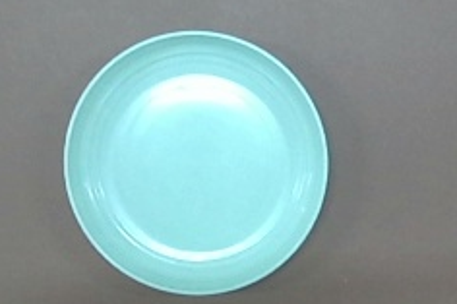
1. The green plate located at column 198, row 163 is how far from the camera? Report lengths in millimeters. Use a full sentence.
In this image, the depth of the green plate located at column 198, row 163 is roughly 583 millimeters.
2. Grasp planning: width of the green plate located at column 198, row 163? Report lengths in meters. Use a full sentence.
The width across the green plate located at column 198, row 163 works out to 0.198 meters.
